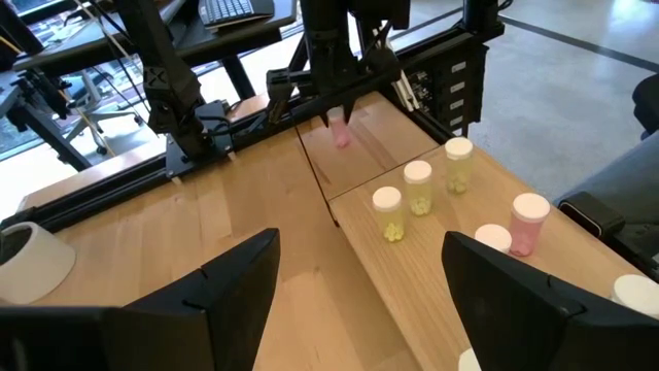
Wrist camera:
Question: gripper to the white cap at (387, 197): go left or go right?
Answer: right

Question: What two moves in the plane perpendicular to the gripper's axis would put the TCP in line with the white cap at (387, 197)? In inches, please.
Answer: 1.6 right; 2.3 down

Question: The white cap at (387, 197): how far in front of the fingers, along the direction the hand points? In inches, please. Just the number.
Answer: 7.7

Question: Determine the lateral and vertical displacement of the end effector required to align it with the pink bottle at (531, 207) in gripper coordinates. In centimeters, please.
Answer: 15.1 right; 5.0 down

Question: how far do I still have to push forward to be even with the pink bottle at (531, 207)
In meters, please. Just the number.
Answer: 0.151

